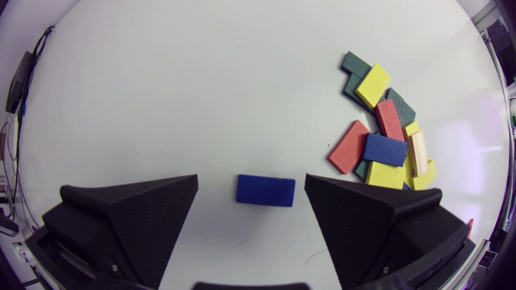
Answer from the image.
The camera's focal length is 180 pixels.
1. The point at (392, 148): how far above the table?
0.6 inches
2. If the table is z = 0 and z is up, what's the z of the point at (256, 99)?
0.0 inches
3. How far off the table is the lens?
5.4 inches
